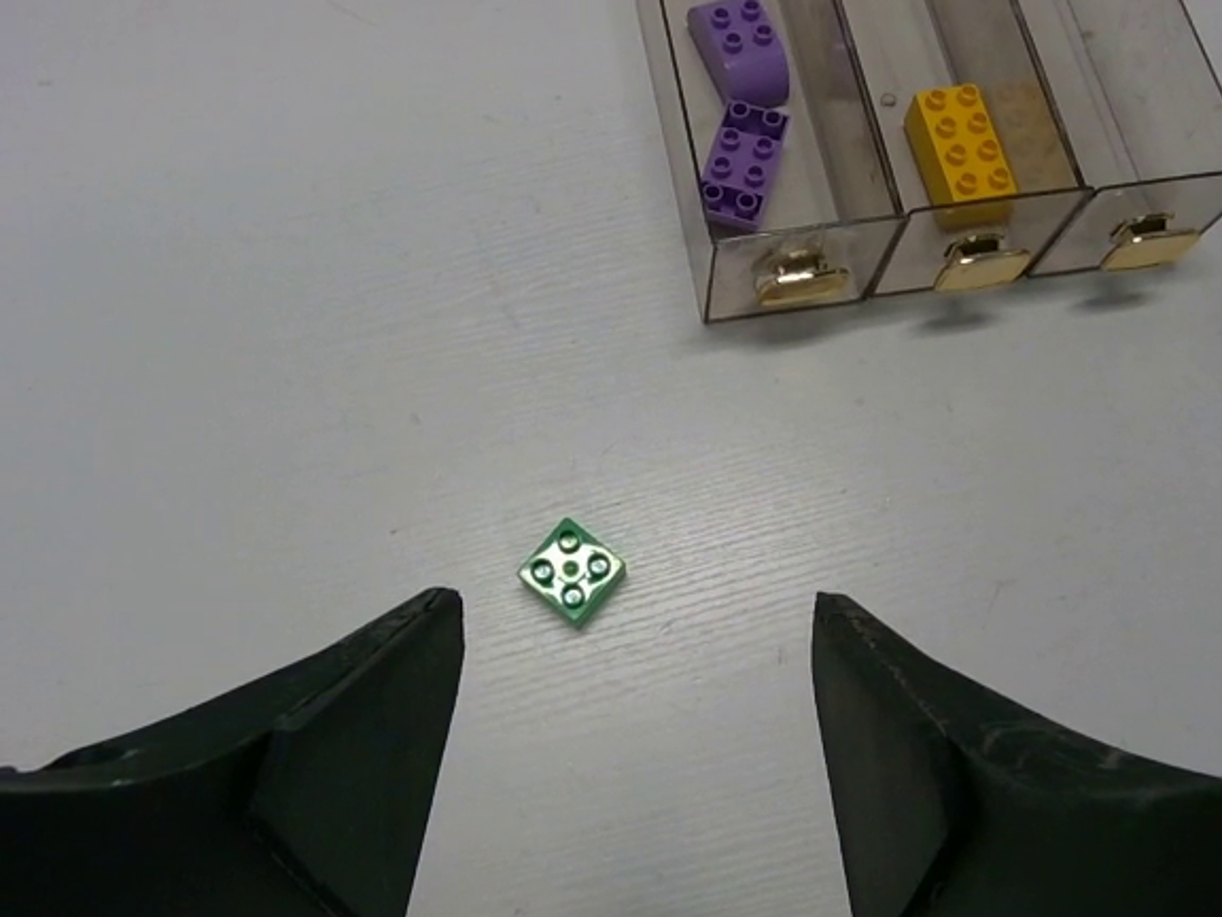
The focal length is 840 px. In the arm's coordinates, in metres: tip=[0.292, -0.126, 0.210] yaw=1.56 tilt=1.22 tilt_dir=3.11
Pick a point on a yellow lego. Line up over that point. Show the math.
Yellow lego: pixel (955, 143)
Where the gripper would land: (626, 717)
Offset right in the picture: about 0.149 m
Offset up in the picture: about 0.262 m
Picture right, in the arm's axes = (cos(yaw), sin(yaw)) = (cos(1.56), sin(1.56)) = (0.011, 1.000)
Picture up, in the arm's axes = (-sin(yaw), cos(yaw)) = (-1.000, 0.011)
Move = offset right * picture right + offset up * picture up = 0.149 * (0.011, 1.000) + 0.262 * (-1.000, 0.011) = (-0.260, 0.152) m
New position = tip + move = (0.292, -0.126) + (-0.260, 0.152) = (0.032, 0.026) m
Distance to move = sqrt((-0.260)^2 + 0.152^2) = 0.301 m
Lined up before moving (within 0.02 m)? 0.301 >= 0.02, so no
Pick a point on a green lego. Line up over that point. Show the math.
Green lego: pixel (573, 572)
Where the gripper would land: (626, 717)
Offset right in the picture: about -0.023 m
Offset up in the picture: about 0.055 m
Picture right, in the arm's axes = (cos(yaw), sin(yaw)) = (cos(1.56), sin(1.56)) = (0.011, 1.000)
Picture up, in the arm's axes = (-sin(yaw), cos(yaw)) = (-1.000, 0.011)
Move = offset right * picture right + offset up * picture up = -0.023 * (0.011, 1.000) + 0.055 * (-1.000, 0.011) = (-0.055, -0.022) m
New position = tip + move = (0.292, -0.126) + (-0.055, -0.022) = (0.237, -0.148) m
Distance to move = sqrt((-0.055)^2 + (-0.022)^2) = 0.059 m
Lined up before moving (within 0.02 m)? 0.059 >= 0.02, so no
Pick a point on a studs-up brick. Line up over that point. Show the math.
Studs-up brick: pixel (732, 32)
Where the gripper would land: (626, 717)
Offset right in the picture: about 0.045 m
Offset up in the picture: about 0.322 m
Picture right, in the arm's axes = (cos(yaw), sin(yaw)) = (cos(1.56), sin(1.56)) = (0.011, 1.000)
Picture up, in the arm's axes = (-sin(yaw), cos(yaw)) = (-1.000, 0.011)
Move = offset right * picture right + offset up * picture up = 0.045 * (0.011, 1.000) + 0.322 * (-1.000, 0.011) = (-0.322, 0.049) m
New position = tip + move = (0.292, -0.126) + (-0.322, 0.049) = (-0.030, -0.077) m
Distance to move = sqrt((-0.322)^2 + 0.049^2) = 0.326 m
Lined up before moving (within 0.02 m)? 0.326 >= 0.02, so no
